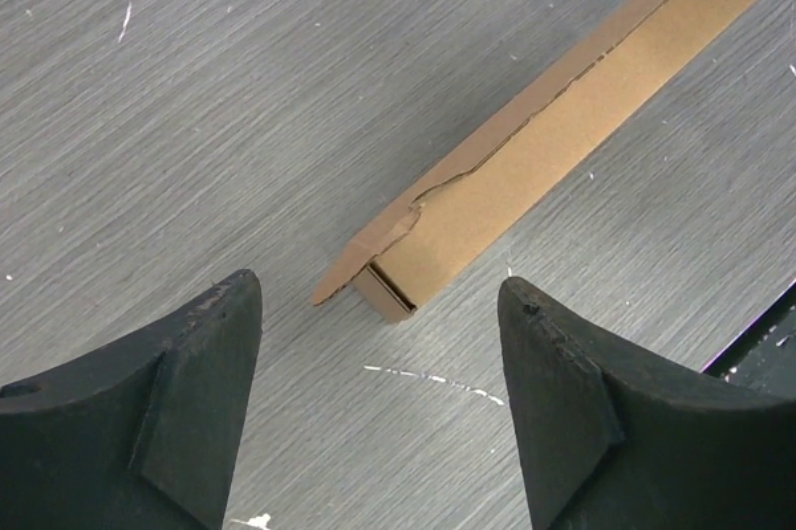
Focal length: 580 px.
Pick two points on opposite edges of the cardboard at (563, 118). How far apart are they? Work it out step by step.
True size ≈ 3.5 cm
Endpoints: (531, 83), (592, 150)
Size in pixels = √((592 − 531)² + (150 − 83)²) = 91 px
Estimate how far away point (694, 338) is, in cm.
33.4
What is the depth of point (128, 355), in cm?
8.9
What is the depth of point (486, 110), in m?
0.347
